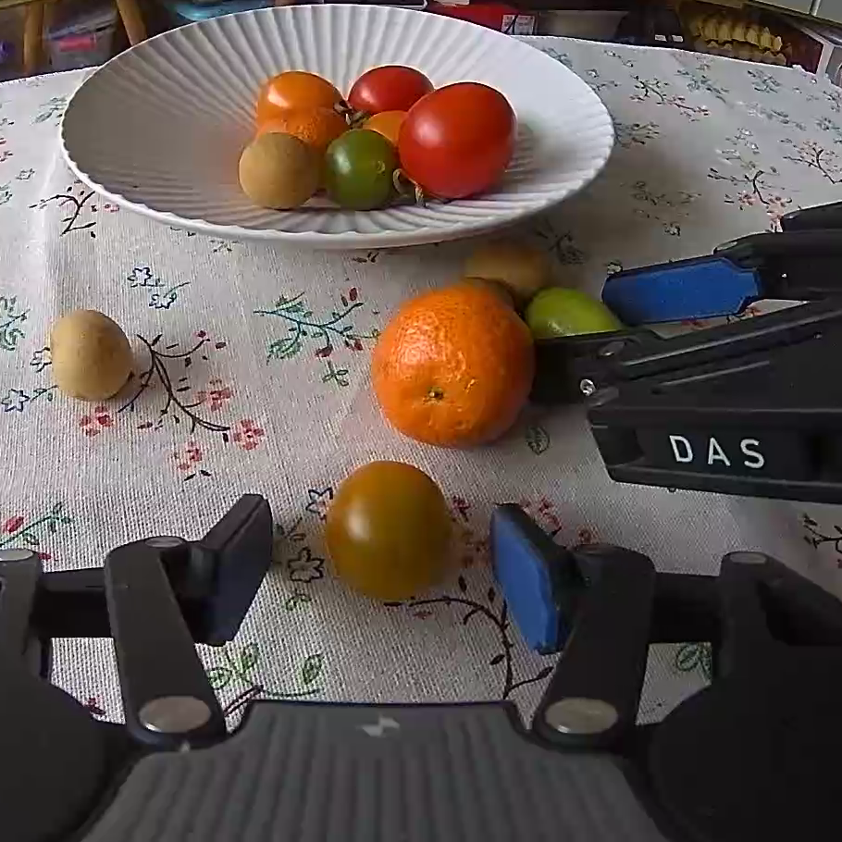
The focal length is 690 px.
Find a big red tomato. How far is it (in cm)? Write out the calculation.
Location: (457, 142)
Endpoints: (396, 141), (514, 141)
Size in pixels = 514 - 396 = 118 px
Real size ≈ 3.8 cm
Depth = focal length · real size / size in pixels = 690 · 3.8 / 118 = 22.2 cm
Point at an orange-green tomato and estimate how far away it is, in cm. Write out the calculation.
Location: (390, 530)
Endpoints: (389, 461), (389, 601)
Size in pixels = 601 - 461 = 140 px
Real size ≈ 3.1 cm
Depth = focal length · real size / size in pixels = 690 · 3.1 / 140 = 15.3 cm
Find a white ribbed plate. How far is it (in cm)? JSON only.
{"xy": [142, 138], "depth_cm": 24.2}
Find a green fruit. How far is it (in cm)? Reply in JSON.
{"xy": [570, 313], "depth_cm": 19.2}
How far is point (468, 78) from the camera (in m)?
0.295
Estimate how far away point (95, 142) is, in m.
0.223
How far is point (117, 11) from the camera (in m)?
1.032
